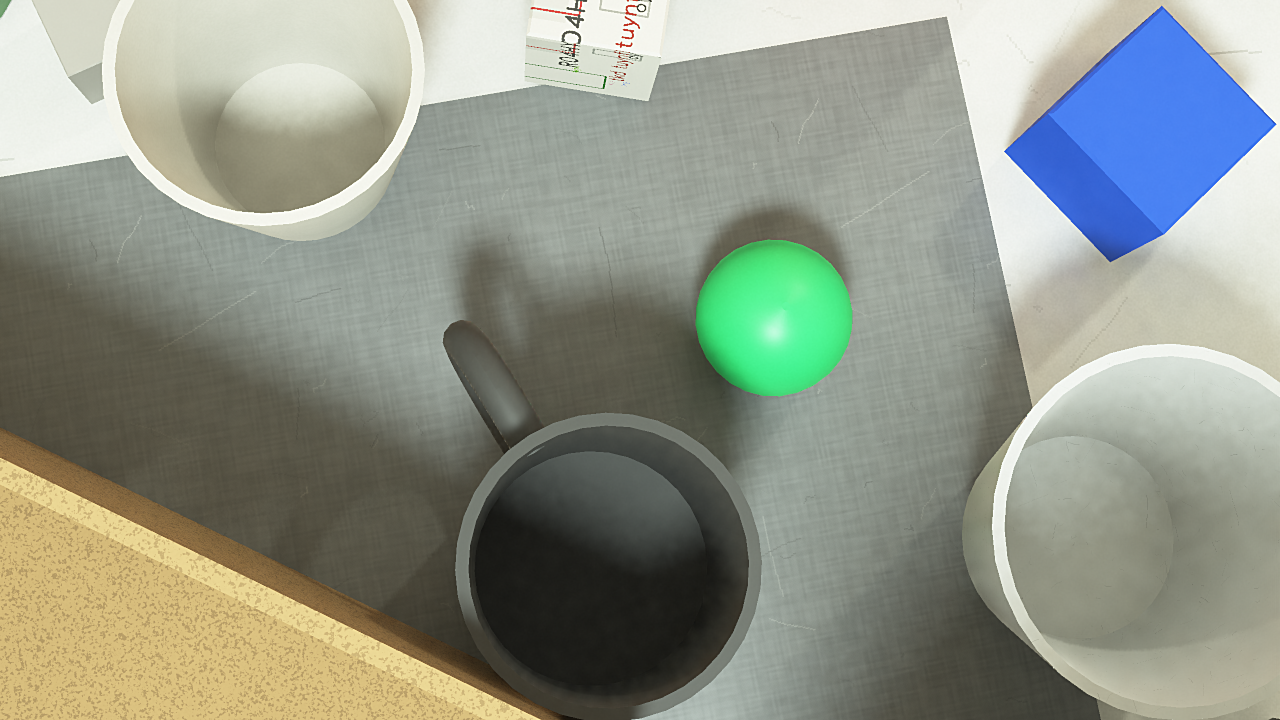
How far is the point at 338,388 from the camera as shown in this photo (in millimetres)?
498

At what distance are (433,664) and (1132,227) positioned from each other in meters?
0.23

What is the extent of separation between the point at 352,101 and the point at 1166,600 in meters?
0.27

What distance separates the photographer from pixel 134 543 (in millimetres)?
372

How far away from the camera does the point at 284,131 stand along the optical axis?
0.50 metres

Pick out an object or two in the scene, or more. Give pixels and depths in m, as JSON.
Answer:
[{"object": "cup", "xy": [266, 105], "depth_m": 0.502}, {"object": "block", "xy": [1140, 137], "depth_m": 0.479}]

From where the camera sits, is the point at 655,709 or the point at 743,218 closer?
the point at 655,709

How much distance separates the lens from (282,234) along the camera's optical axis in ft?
1.52

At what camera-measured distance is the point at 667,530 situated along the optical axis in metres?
0.50

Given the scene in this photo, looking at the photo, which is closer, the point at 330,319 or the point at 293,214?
the point at 293,214

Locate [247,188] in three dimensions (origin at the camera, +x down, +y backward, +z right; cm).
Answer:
(-4.8, -49.9, -11.0)

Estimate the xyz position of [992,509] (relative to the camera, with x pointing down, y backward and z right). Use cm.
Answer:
(3.6, -42.8, 8.5)

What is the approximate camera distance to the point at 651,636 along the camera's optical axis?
1.616 feet

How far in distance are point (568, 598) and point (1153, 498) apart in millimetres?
169

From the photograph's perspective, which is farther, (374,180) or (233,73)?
(233,73)

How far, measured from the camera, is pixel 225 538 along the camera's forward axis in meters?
0.48

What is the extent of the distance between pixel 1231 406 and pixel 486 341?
0.620ft

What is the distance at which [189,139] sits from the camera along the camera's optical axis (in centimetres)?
47.7
